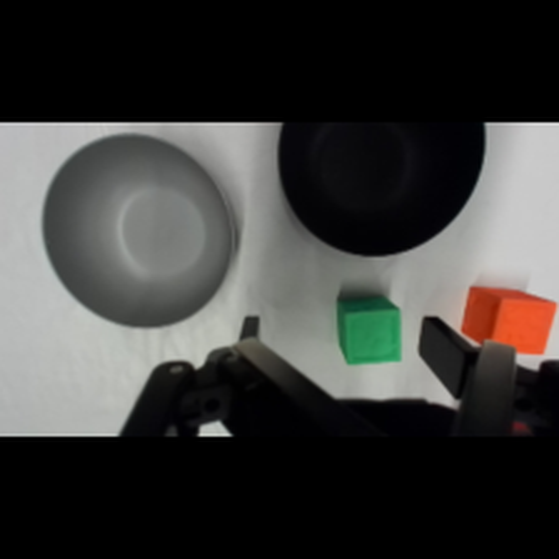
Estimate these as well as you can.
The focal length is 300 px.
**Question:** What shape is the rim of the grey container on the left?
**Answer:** Its rim is round, like a circle.

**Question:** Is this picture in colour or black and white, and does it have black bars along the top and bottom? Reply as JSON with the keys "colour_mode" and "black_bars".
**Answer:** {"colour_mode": "colour", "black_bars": true}

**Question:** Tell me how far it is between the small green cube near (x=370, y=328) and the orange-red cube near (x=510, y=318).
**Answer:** 13.1 cm

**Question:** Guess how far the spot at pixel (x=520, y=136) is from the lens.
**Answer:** 30.7 cm

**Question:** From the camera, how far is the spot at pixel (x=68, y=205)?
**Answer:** 28.4 cm

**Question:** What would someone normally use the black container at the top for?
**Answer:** It is a bowl, normally used for holding or serving food.

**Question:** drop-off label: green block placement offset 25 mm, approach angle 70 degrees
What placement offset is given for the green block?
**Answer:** 25 mm

